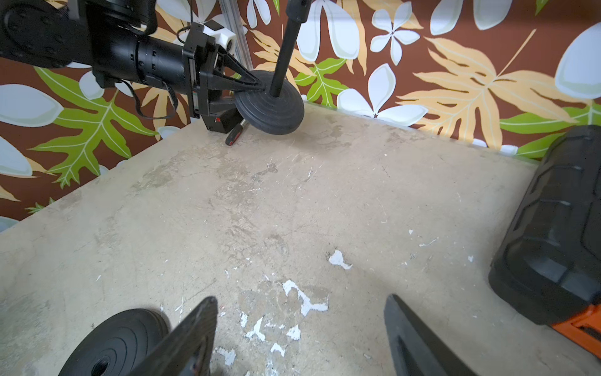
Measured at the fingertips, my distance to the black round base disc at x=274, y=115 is 26 cm.
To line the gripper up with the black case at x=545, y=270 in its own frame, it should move 21 cm to the right and 5 cm down.
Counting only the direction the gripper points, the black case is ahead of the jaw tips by 7 cm.
